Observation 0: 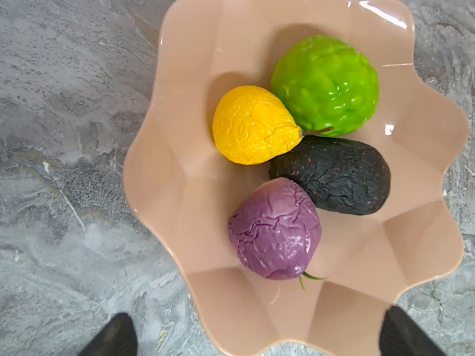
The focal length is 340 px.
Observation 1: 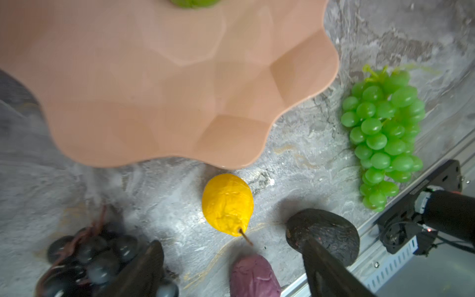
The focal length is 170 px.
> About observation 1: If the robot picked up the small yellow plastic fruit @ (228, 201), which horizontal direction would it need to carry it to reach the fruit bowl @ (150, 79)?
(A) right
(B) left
B
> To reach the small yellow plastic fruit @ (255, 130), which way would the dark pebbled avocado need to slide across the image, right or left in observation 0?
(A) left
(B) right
A
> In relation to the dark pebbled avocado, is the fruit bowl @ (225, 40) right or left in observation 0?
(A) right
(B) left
B
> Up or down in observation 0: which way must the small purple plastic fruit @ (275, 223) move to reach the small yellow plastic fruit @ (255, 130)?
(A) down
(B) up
B
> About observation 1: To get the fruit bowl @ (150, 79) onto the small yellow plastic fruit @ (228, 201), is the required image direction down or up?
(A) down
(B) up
A
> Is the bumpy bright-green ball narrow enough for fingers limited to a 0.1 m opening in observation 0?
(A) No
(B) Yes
B
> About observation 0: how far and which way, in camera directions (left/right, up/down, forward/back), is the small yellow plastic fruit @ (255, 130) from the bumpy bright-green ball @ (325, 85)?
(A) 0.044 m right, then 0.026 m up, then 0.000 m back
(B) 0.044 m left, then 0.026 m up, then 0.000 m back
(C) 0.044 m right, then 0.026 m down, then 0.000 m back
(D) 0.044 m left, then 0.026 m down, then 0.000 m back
D
